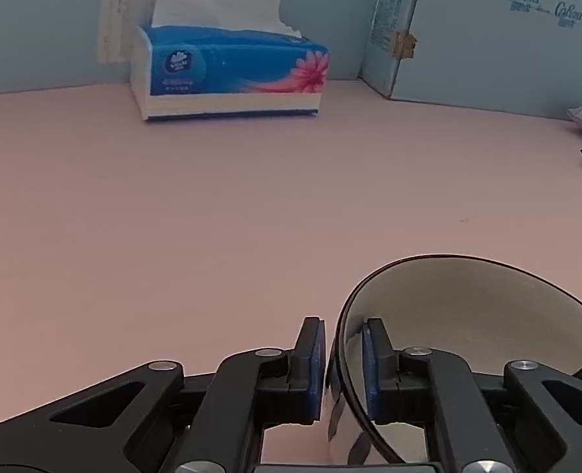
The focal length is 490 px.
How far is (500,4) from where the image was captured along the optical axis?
0.475 meters

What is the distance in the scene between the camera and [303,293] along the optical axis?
236mm

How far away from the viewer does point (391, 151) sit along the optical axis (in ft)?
1.300

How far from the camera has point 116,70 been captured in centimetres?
43.0

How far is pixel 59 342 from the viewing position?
186mm

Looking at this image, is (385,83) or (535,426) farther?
(385,83)

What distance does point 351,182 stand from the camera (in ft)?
1.114

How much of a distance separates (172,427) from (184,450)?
0.067 feet

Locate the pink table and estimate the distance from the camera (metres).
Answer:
(87, 237), 0.245 metres

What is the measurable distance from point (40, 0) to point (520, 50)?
1.756 feet

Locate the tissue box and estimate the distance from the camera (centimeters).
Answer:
[228,74], 37.1 centimeters

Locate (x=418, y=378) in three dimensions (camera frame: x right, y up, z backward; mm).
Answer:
(29, -33, -107)

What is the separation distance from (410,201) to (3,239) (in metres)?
0.260

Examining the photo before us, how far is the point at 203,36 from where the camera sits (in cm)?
36.4

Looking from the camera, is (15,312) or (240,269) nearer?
(15,312)

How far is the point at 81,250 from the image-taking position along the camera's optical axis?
9.25 inches

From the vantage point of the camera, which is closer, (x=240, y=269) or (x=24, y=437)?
(x=24, y=437)

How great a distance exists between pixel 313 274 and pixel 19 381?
0.494 feet

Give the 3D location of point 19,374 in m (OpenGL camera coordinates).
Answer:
(-0.109, -0.055, -0.167)
